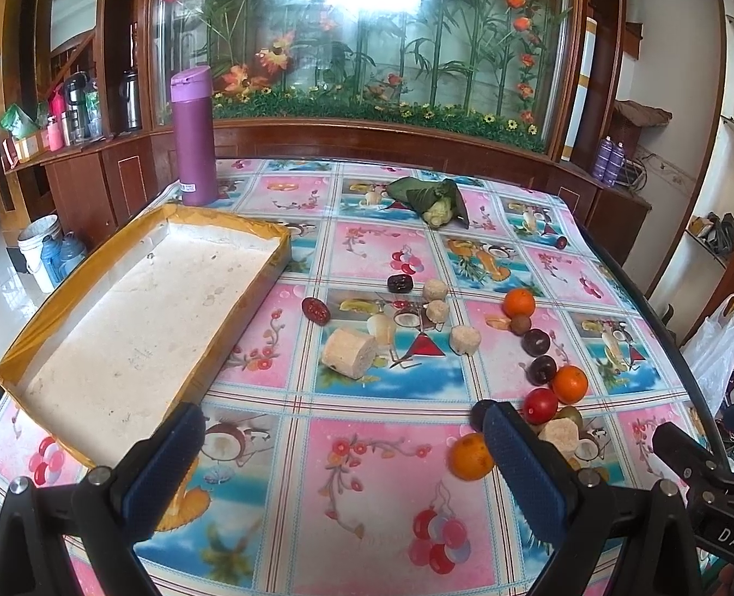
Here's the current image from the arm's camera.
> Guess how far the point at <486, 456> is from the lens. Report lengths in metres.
0.186 m.
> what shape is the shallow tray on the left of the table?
it's a rectangle with low sides.
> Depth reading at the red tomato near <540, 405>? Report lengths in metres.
0.227 m.
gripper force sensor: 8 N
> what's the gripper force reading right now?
it reads 8 N
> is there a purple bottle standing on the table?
yes, near the back
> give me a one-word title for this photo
tabletop
